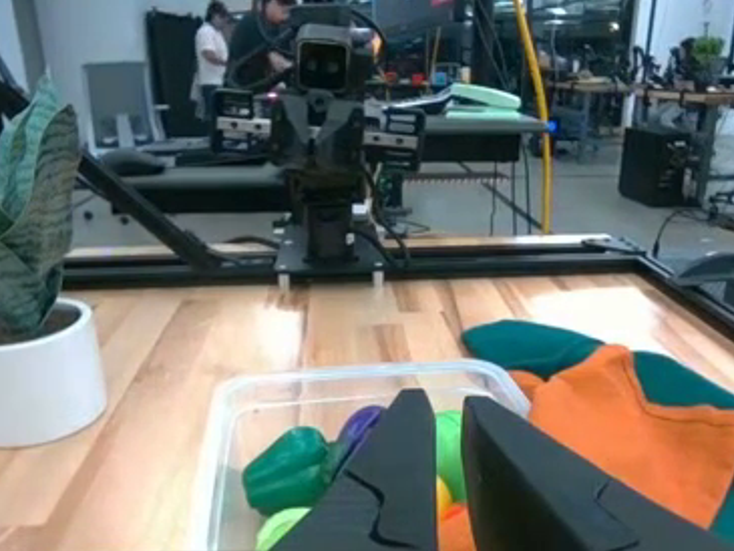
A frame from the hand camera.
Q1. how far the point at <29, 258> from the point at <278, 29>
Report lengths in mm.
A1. 320

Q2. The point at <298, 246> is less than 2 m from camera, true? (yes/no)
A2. Yes.

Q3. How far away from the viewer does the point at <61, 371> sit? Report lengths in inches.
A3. 17.4

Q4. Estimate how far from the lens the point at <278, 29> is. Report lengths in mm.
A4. 609

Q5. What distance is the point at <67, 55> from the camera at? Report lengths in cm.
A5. 470.7

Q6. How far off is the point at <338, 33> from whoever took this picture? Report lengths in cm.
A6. 56.5

